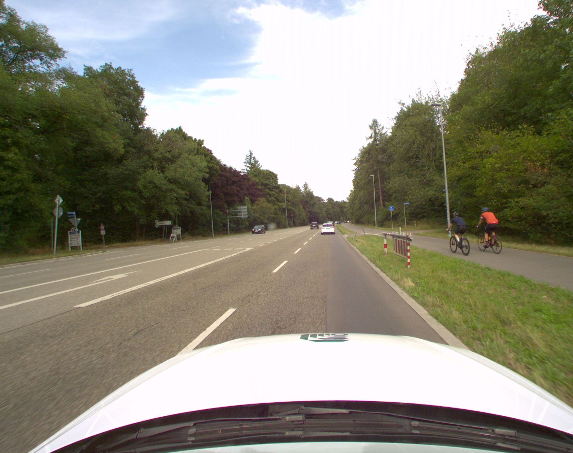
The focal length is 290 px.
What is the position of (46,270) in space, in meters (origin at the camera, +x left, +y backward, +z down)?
(10.03, -13.78, 1.81)

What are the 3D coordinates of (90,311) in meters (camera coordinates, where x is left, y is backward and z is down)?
(3.71, -6.17, 1.61)

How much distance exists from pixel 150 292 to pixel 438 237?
17.4m

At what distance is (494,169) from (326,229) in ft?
78.4

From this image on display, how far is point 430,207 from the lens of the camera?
36.2 metres

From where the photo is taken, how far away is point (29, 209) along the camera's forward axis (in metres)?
22.0

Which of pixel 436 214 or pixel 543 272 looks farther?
pixel 436 214

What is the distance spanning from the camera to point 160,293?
7.44 meters

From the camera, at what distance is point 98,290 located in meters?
8.13

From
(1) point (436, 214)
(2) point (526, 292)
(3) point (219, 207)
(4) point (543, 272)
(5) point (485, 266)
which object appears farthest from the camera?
(3) point (219, 207)

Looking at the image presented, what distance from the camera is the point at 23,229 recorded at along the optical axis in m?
23.0

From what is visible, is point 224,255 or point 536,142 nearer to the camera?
point 536,142

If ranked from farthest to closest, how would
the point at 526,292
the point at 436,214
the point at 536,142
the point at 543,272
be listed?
1. the point at 436,214
2. the point at 536,142
3. the point at 543,272
4. the point at 526,292

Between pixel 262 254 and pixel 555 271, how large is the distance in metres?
12.3

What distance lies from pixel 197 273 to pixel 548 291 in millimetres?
9562

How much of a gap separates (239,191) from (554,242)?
56132mm

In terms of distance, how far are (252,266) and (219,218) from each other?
46041 millimetres

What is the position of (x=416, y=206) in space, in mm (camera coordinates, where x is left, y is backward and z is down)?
(-18092, -38856, -2765)

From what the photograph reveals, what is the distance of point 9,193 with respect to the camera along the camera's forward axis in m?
21.0

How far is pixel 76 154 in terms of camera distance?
33769 mm

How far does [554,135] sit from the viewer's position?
36.3 feet

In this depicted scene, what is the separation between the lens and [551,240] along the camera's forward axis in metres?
10.3
